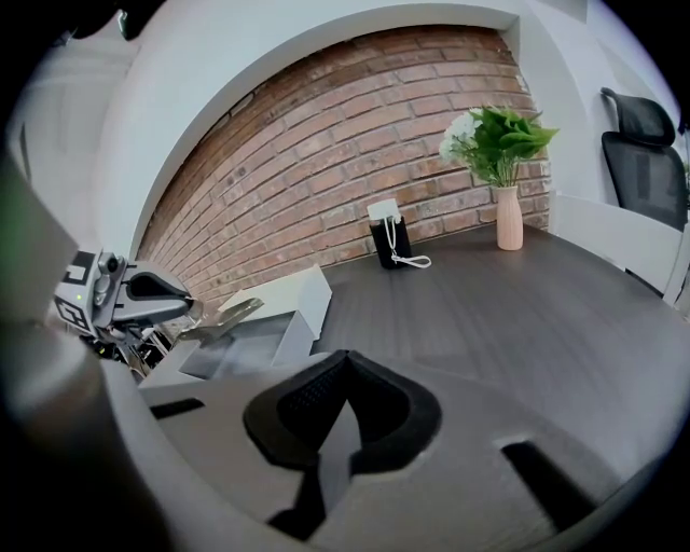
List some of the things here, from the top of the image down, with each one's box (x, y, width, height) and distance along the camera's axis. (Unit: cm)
1. black pouch: [370, 217, 42, 53]; 34.4 cm
2. white box: [219, 264, 113, 77]; 26.4 cm

